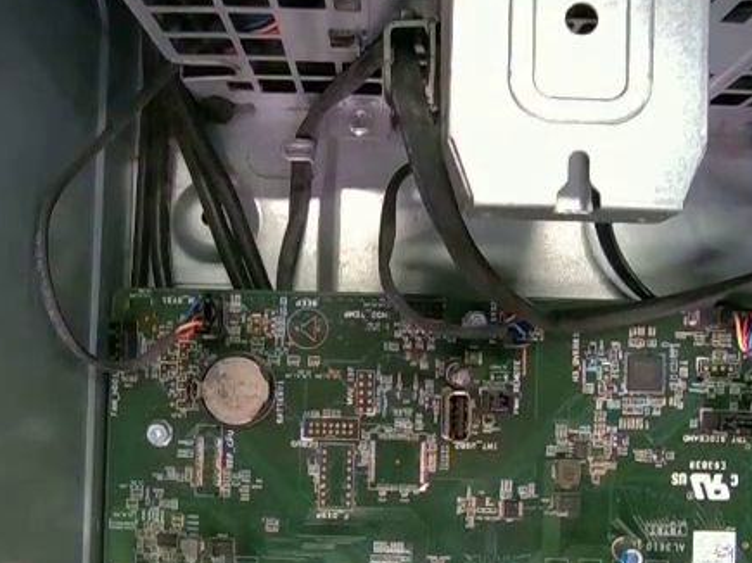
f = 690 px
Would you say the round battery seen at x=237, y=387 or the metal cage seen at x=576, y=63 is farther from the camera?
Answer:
Probably the round battery.
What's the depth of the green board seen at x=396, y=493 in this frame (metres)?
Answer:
I'd estimate 0.206 m.
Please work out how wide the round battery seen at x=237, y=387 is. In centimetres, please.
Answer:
Close to 2.1 cm.
